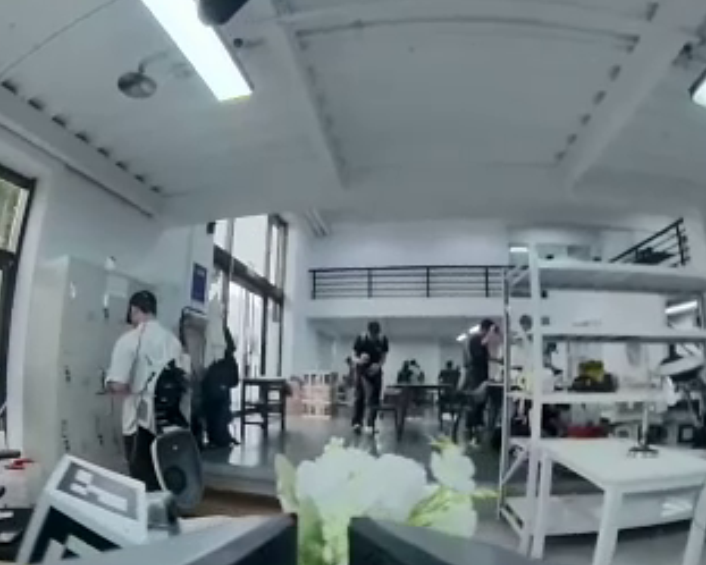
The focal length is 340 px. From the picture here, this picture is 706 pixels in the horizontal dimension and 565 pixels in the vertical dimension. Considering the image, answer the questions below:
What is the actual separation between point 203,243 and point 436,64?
3.325 m

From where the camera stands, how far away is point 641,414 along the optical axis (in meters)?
2.243

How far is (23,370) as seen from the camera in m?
1.725

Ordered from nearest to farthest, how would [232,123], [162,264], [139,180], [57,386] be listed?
[57,386] → [232,123] → [139,180] → [162,264]

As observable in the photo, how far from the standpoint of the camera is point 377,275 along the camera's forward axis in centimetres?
510.2

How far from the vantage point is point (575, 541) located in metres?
1.717

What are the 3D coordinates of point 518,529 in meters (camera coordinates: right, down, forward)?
(1.197, 1.652, 1.879)

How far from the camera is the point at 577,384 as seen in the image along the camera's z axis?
212.4 cm

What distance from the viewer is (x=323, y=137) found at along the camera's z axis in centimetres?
233.1

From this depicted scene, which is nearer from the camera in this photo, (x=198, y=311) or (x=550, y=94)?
(x=550, y=94)

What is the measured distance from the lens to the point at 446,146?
2706 mm

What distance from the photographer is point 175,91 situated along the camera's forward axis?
2.030 meters

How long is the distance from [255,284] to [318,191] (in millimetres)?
1941

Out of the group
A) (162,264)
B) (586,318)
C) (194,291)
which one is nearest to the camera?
(162,264)

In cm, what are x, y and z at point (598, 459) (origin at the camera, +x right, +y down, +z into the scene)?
(122.3, 80.5, 134.9)

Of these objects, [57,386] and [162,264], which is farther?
[162,264]

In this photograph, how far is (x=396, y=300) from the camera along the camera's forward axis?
5034 mm

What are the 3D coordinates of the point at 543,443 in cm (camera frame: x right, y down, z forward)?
(116.6, 91.8, 177.7)

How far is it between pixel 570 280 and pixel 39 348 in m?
3.710

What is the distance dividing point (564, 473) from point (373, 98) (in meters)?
3.574

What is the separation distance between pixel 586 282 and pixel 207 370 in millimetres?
3659

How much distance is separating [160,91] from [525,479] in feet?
13.001

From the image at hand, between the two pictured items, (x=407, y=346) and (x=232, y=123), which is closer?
(x=232, y=123)
